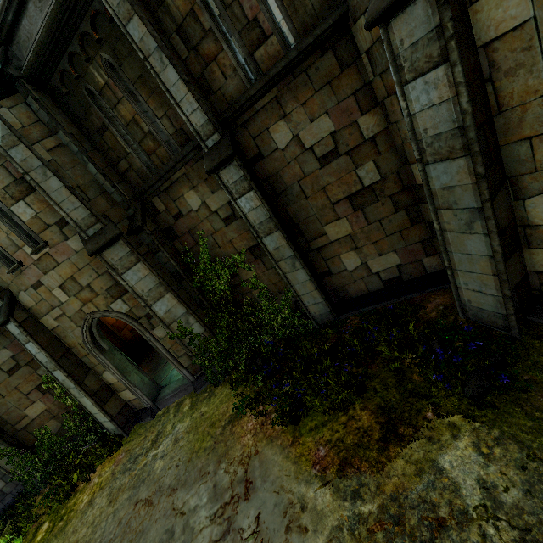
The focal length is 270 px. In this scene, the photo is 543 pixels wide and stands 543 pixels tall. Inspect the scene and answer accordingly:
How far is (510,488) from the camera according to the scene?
330 centimetres

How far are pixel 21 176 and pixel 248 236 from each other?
602cm

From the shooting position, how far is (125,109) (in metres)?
6.81

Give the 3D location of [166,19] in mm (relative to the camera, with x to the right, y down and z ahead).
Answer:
(-2138, -5150, 5539)

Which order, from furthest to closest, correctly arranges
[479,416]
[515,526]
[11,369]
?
1. [11,369]
2. [479,416]
3. [515,526]

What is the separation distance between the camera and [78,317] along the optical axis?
8.27 m

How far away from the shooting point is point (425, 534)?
11.2ft

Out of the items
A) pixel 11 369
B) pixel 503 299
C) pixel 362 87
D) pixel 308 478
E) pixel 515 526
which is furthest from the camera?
pixel 11 369

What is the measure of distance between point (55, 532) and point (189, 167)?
35.0ft

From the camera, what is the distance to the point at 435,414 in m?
4.37

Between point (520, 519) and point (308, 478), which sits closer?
point (520, 519)

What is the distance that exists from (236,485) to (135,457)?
4624mm

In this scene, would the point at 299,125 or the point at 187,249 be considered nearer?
the point at 299,125

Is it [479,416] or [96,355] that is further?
[96,355]

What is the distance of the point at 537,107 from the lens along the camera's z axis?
3344 mm

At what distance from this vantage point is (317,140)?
5.93m

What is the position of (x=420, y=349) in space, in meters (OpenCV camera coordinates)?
(2.91, 1.53, 5.30)

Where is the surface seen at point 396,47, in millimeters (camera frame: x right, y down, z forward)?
(1697, -3032, 3682)

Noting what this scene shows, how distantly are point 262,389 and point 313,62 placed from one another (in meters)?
7.32

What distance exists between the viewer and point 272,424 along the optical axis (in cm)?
596

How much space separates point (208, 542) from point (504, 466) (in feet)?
16.3

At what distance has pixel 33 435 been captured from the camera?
10133 millimetres

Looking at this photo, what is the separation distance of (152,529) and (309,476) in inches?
151
